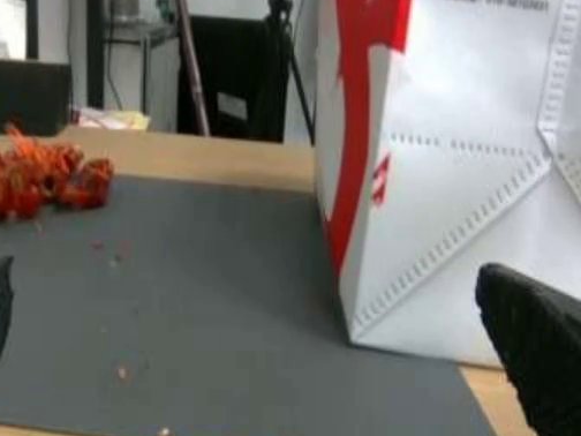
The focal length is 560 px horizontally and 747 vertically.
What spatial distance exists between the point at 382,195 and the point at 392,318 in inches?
2.23

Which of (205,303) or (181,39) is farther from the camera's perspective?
(181,39)

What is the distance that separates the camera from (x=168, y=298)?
1.234 feet

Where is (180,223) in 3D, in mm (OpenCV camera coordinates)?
(-102, 4, 509)

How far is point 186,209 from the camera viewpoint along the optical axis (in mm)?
545

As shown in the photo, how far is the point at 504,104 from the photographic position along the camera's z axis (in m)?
0.323

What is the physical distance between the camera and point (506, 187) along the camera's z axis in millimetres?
331

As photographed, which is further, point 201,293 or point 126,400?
point 201,293

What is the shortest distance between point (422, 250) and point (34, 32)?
2.821 feet

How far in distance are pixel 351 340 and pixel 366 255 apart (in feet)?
0.135

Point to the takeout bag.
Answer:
(540, 87)

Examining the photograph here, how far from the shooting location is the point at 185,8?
2672mm

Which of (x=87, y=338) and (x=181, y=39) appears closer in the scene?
(x=87, y=338)

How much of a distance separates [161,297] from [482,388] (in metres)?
0.200

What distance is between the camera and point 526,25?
1.038 ft

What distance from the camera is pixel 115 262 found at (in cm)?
41.5

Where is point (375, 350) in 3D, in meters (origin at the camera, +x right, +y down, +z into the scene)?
(0.049, 0.060, 0.348)

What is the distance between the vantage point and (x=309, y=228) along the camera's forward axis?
0.532m
